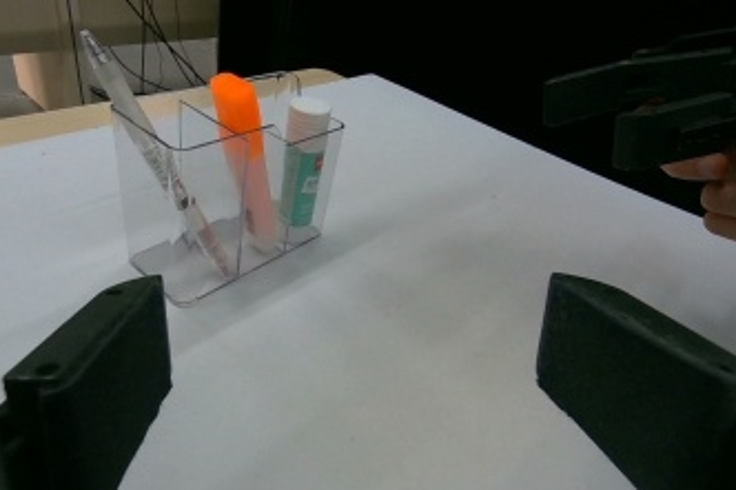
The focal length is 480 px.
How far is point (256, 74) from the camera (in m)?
1.469
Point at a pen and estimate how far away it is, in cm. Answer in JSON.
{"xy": [156, 151], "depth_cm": 22.7}
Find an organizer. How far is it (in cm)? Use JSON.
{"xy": [242, 185], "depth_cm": 25.9}
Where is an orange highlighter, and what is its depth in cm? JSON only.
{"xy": [233, 89], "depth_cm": 24.1}
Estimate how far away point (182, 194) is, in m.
0.234
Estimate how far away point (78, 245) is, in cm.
31.2
